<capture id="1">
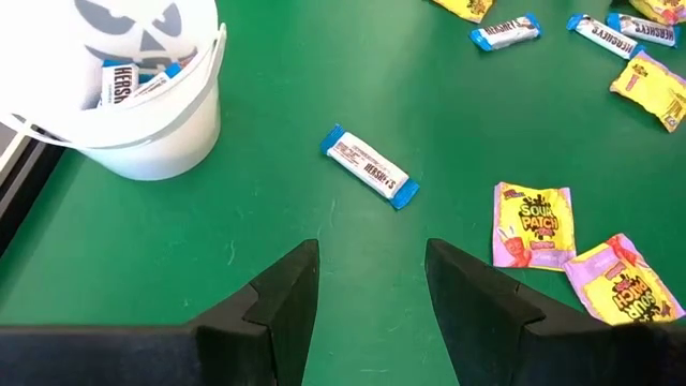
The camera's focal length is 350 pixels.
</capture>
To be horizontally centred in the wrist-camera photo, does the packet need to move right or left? Left.
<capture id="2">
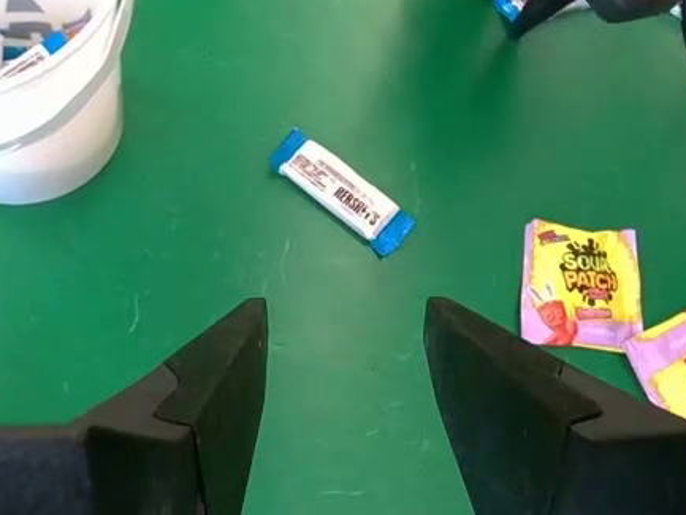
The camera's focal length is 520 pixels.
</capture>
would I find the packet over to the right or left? Right.
